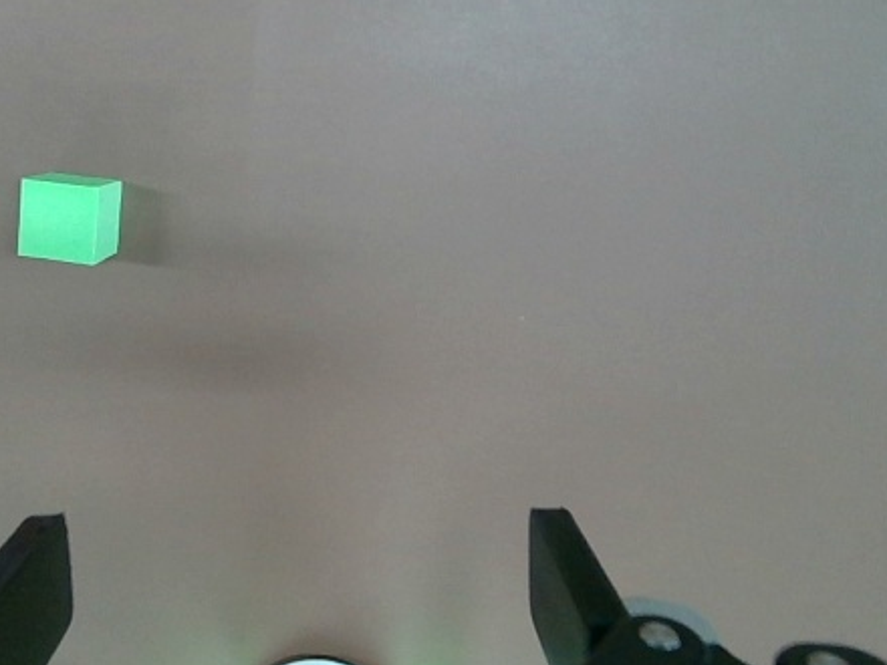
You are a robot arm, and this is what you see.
To grasp the green cube, the gripper must open about 7.5 centimetres.
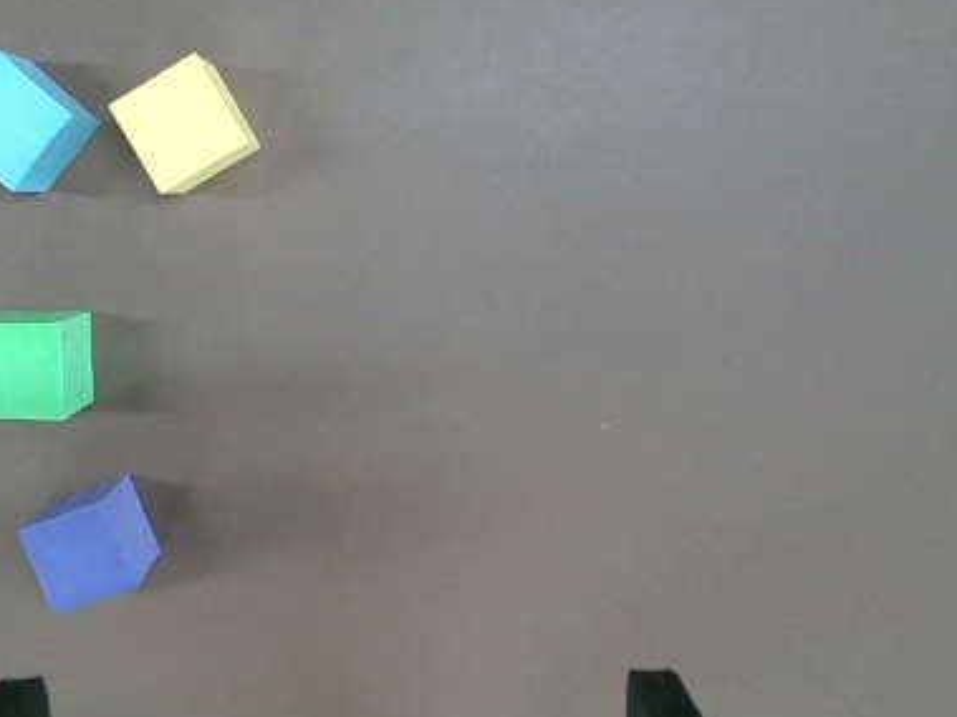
To grasp the small matte yellow foam cube located at (183, 122), the gripper must open about 6.6 centimetres.
